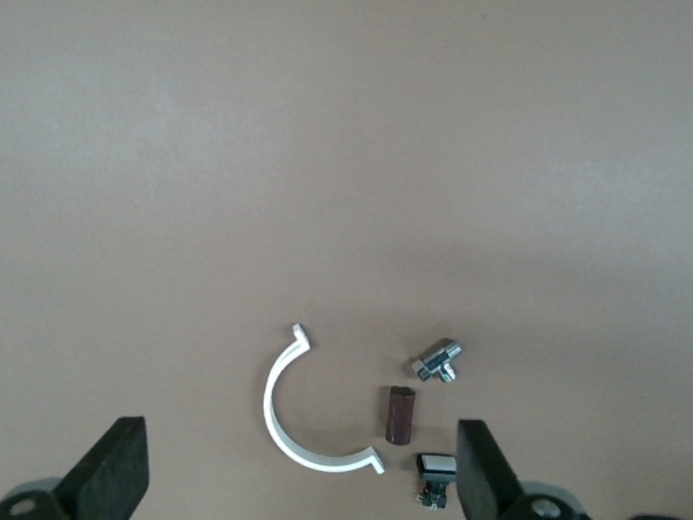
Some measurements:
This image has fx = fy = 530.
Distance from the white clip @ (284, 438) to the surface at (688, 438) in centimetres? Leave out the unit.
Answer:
49.9
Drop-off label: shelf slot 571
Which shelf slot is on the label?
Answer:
The label says shelf slot 571.
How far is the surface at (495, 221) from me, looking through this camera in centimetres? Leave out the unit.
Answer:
61.3
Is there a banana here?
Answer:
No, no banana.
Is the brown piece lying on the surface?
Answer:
Yes, the brown piece is lying on the surface.
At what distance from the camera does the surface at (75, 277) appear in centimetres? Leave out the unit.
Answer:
59.1
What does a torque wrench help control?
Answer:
It helps control how tightly a bolt or nut is fastened.
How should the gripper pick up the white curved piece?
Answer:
Gently, by its curved band.
